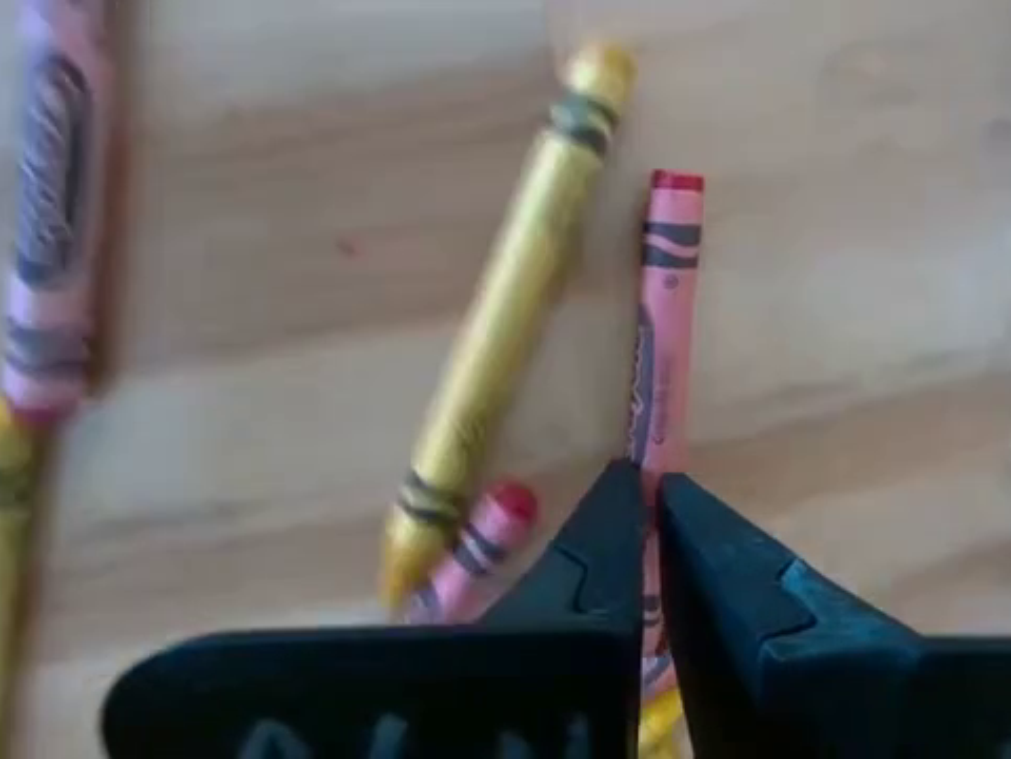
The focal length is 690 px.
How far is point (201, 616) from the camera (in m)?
0.11
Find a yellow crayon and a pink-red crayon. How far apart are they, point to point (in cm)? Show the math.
Yellow crayon: at (529, 254), depth ≈ 10.2 cm
Pink-red crayon: at (675, 218), depth ≈ 10.3 cm
Difference in the image plane ≈ 2.2 cm
Depth difference = 10.3 - 10.2 = 0.1 cm
Total distance = √(difference in the image plane² + depth difference²) = √(2.2² + 0.1²) = 2.2 cm
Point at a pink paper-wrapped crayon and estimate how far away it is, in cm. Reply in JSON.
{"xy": [51, 325], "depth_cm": 9.2}
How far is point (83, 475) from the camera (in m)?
0.10
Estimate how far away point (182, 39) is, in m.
0.09
